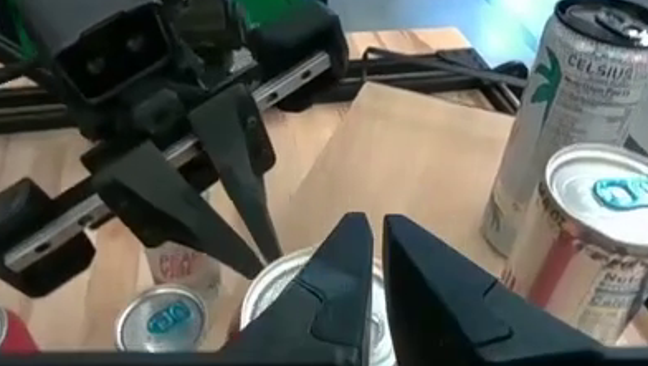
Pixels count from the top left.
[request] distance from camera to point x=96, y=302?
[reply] Looks like 47.8 centimeters.
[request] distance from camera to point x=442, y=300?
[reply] Looks like 7.0 centimeters.
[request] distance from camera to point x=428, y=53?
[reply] Looks like 78.2 centimeters.
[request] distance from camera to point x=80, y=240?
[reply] Looks like 25.4 centimeters.
